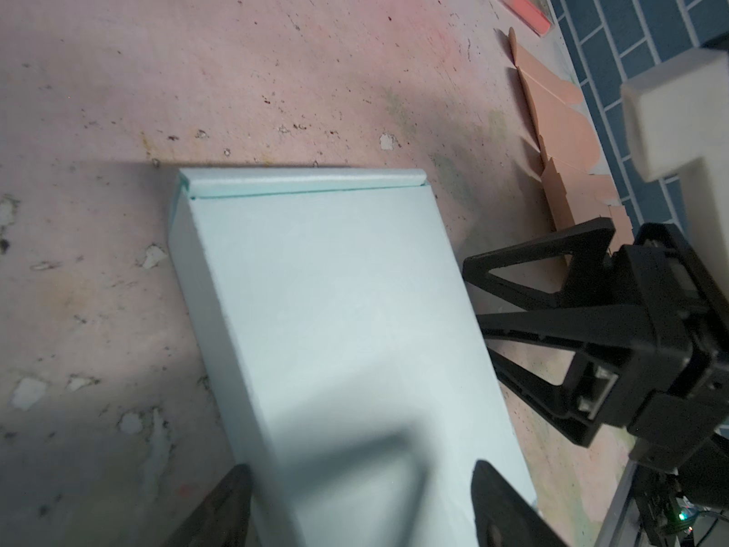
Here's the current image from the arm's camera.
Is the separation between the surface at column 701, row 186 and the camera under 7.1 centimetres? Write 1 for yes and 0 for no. 0
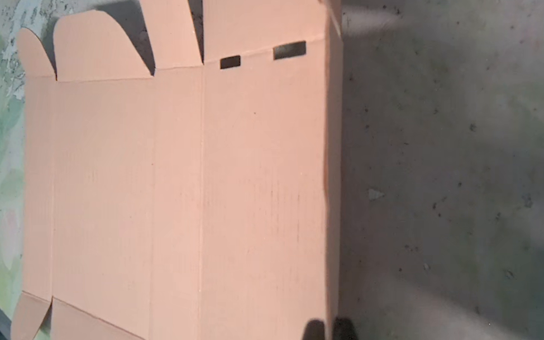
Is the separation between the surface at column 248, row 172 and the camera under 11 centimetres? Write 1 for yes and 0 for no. 0
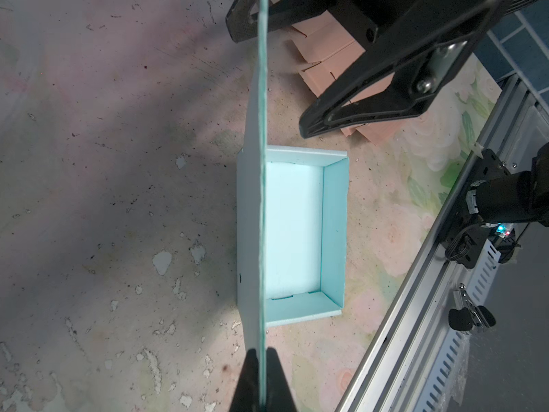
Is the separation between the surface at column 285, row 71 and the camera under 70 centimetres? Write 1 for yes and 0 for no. 1
